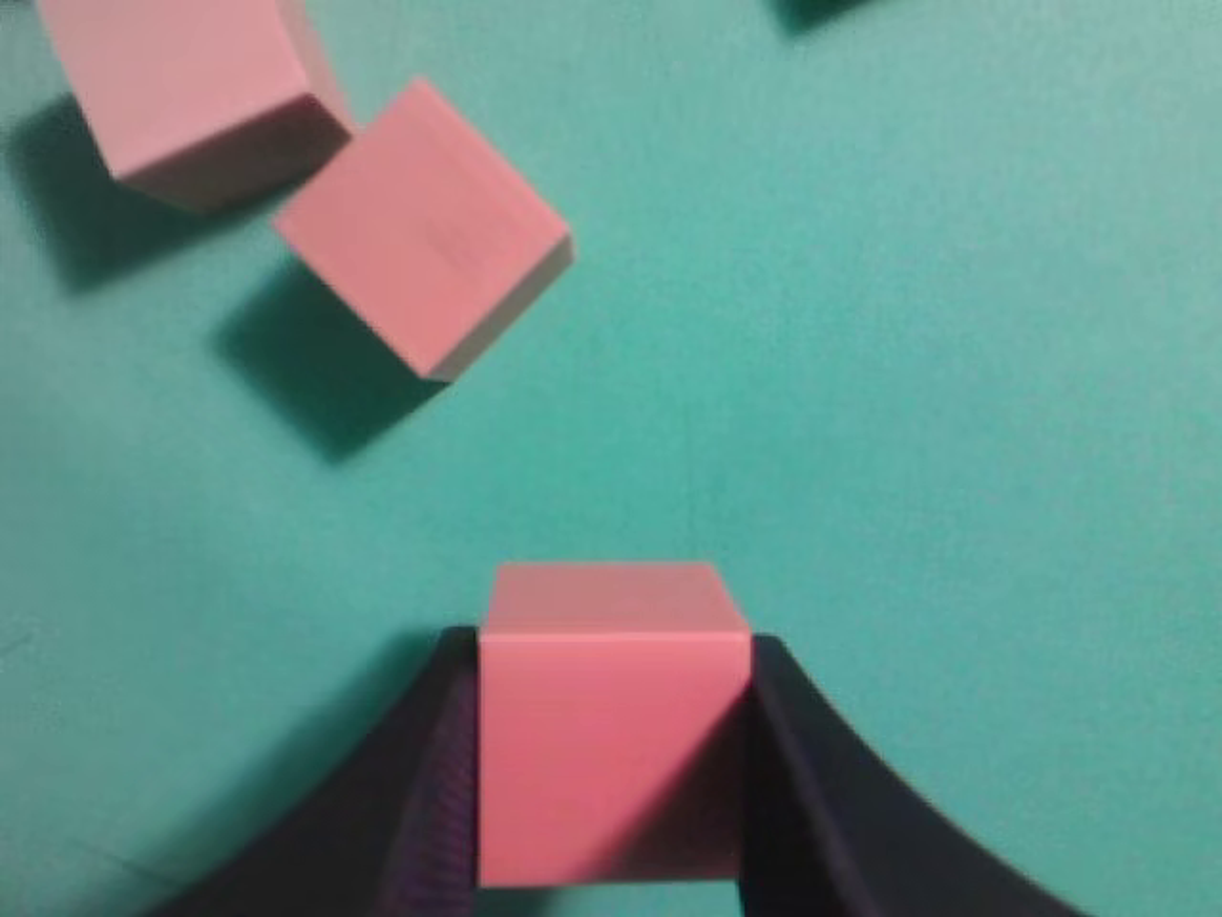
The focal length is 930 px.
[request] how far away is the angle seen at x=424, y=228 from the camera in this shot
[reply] 0.134m
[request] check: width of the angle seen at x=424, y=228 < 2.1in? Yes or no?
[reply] yes
